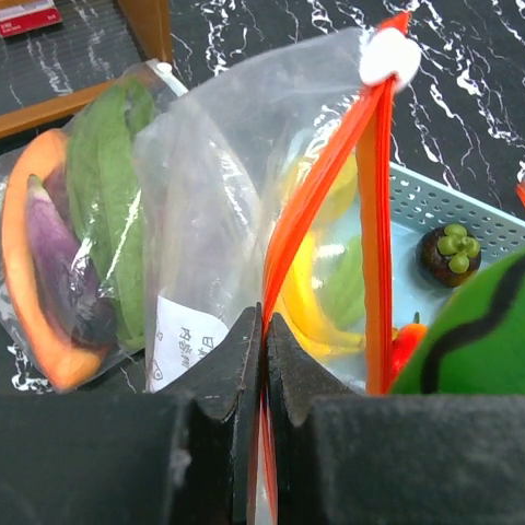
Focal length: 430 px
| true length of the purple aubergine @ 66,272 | 15 centimeters |
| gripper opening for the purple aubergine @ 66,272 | 4 centimeters |
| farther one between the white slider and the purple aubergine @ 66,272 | The purple aubergine |
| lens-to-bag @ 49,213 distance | 37 centimeters |
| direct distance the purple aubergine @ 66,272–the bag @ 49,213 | 6 centimeters |
